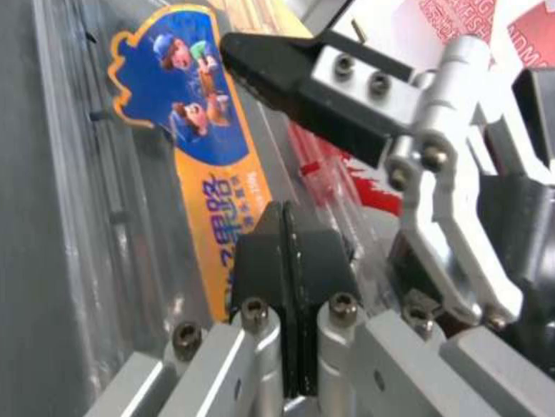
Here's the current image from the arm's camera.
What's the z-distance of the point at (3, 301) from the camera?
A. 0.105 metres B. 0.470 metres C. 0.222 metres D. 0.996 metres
A
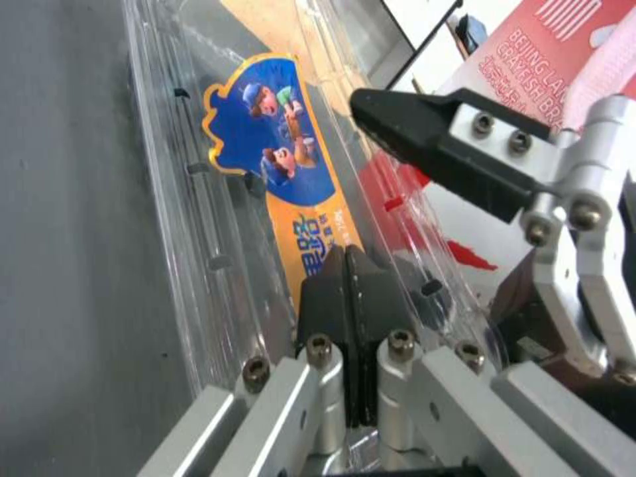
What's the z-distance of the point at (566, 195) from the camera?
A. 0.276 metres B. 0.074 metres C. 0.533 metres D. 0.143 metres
B
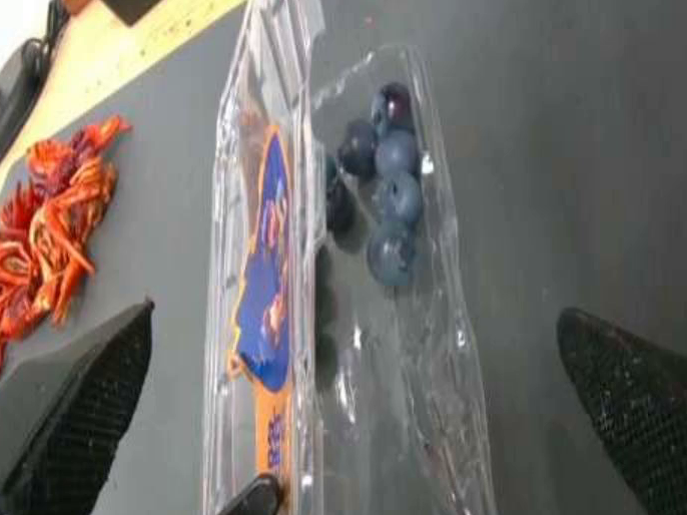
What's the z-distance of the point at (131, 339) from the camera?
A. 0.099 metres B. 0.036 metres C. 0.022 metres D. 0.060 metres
A
